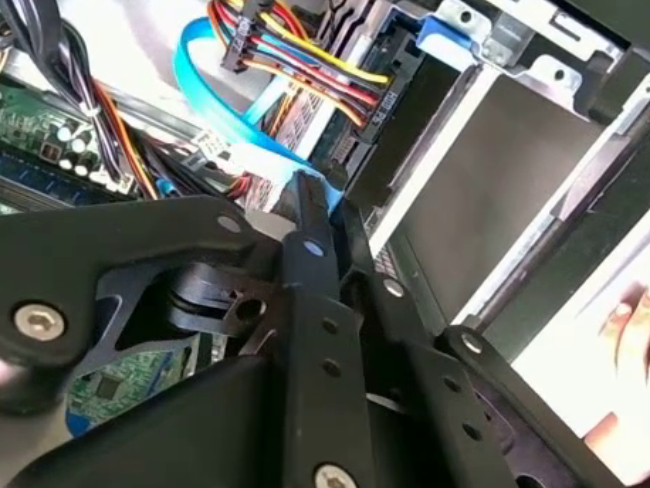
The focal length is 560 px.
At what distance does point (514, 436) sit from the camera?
0.351 feet

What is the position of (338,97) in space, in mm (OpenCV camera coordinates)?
(4, -45, 175)

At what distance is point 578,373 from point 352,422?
433mm

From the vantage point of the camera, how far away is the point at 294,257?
115 mm

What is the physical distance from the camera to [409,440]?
8.9cm

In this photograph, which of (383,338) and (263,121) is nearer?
(383,338)

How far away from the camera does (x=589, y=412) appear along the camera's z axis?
47.8 cm

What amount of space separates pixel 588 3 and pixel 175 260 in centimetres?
12.9

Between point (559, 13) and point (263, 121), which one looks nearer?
point (559, 13)

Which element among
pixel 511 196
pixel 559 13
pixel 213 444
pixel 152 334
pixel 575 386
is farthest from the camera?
pixel 575 386

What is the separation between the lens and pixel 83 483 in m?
0.057

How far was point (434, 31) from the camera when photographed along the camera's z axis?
0.539 ft

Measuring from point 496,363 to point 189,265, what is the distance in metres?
0.066

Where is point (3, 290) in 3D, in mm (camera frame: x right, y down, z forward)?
(-41, 6, 68)

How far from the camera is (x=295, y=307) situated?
95mm

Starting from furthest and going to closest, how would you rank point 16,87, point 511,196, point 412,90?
point 16,87 > point 511,196 > point 412,90

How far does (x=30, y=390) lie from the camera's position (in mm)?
64

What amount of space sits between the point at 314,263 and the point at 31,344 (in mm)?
63

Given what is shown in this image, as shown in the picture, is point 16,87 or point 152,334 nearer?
point 152,334

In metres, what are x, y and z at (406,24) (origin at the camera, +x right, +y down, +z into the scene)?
(0.026, -0.070, 0.182)

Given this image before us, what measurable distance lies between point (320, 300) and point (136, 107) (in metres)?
0.262

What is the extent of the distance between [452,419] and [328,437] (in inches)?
0.96

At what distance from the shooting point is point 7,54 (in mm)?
275
